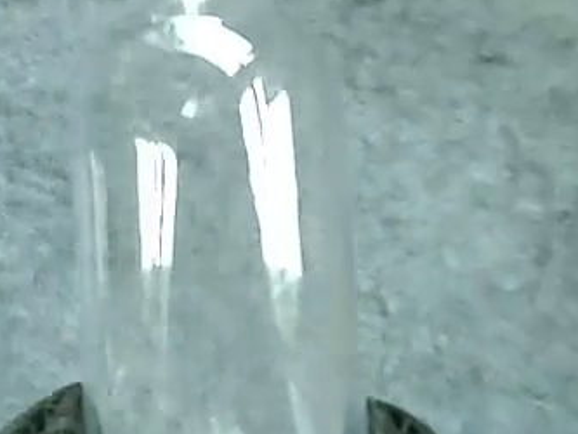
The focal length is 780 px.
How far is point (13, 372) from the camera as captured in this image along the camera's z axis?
219mm

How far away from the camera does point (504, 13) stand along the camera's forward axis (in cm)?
25.2

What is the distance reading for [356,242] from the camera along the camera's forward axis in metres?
0.232

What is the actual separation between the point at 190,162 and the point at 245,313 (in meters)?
0.027

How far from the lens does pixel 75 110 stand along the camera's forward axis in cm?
24.1

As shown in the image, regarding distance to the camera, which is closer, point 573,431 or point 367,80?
point 573,431

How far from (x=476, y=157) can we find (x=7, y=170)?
141mm

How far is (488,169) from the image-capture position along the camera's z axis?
239 mm

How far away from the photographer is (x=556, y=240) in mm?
234

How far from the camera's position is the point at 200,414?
0.127m

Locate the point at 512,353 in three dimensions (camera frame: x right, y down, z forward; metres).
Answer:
(0.062, 0.038, 0.225)

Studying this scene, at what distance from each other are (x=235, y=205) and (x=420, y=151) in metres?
0.119

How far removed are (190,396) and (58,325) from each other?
109 mm

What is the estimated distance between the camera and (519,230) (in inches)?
9.22

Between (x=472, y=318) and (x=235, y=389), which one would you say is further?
(x=472, y=318)

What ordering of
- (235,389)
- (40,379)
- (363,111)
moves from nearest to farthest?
(235,389) → (40,379) → (363,111)

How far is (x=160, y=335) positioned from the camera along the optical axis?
0.129 meters

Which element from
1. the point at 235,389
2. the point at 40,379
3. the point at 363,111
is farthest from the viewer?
the point at 363,111

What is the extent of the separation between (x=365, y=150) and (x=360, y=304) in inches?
1.84

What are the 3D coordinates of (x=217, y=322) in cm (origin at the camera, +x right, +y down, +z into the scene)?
(-1.2, 1.7, 12.9)

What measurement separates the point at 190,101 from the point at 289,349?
0.046m

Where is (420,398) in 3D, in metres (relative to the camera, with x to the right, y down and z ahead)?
(0.037, 0.051, 0.221)

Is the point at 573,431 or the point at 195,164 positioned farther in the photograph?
the point at 573,431
